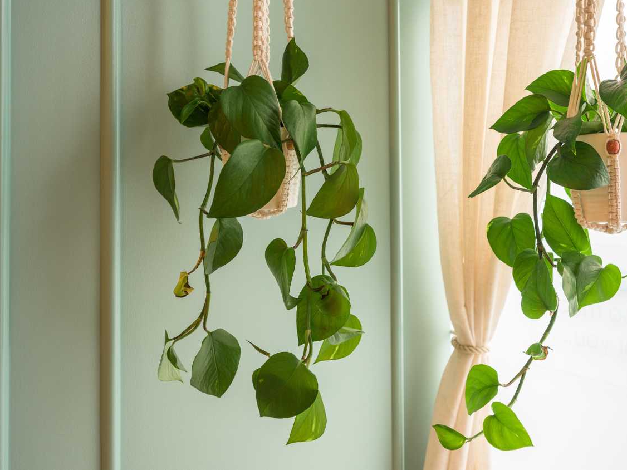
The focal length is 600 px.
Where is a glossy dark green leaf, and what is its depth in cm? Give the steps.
Location: (248, 180)
Endpoints: (215, 218), (274, 148)
Size in the image = sqrt((274 - 215)^2 + (218 - 148)^2) = 92 px
Real size: about 11.4 cm
Depth = focal length * real size / size in the image = 600 * 11.4 / 92 = 74.3 cm
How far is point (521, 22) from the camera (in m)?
1.20
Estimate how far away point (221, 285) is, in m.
1.17
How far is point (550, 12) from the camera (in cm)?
118.0
